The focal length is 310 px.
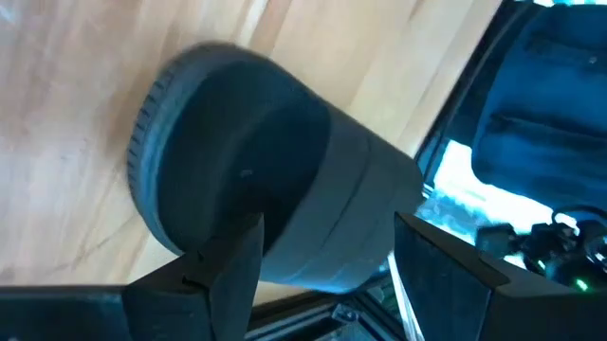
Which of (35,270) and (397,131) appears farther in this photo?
(397,131)

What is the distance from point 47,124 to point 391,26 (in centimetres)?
20.6

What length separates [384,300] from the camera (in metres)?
0.340

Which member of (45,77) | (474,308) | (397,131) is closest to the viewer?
(474,308)

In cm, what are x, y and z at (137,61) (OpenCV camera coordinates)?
(-6.5, -4.3, 11.7)

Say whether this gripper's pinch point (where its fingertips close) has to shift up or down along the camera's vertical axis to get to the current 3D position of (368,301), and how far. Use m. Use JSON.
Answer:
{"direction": "down", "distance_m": 0.127}

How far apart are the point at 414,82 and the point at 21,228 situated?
279 mm

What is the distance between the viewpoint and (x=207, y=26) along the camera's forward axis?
130 mm

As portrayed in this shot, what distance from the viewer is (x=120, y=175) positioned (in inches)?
5.19

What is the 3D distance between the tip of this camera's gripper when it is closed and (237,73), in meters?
0.073

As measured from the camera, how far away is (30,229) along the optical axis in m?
0.117

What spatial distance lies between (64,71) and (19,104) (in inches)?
0.67

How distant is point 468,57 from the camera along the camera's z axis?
0.329m

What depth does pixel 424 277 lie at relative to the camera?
0.082m

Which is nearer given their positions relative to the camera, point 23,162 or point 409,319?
point 23,162

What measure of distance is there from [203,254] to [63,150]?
3.33 inches

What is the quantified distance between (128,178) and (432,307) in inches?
4.89

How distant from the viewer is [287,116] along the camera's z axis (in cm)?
13.7

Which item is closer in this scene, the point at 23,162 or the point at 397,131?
the point at 23,162

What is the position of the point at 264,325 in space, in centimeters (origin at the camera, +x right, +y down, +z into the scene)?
(-3.6, 13.4, 26.8)

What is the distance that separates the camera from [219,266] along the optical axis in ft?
0.210

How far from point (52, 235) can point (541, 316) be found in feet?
0.521

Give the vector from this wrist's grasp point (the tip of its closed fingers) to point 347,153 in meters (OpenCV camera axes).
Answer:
(0.009, -0.028, 0.029)

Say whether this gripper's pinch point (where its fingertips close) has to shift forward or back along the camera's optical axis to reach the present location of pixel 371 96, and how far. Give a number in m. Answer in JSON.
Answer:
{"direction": "forward", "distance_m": 0.127}

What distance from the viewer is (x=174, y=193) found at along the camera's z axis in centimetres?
12.5

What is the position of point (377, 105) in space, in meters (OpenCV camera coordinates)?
(0.058, -0.054, 0.248)

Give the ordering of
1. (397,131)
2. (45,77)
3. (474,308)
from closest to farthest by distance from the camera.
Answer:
(474,308) < (45,77) < (397,131)
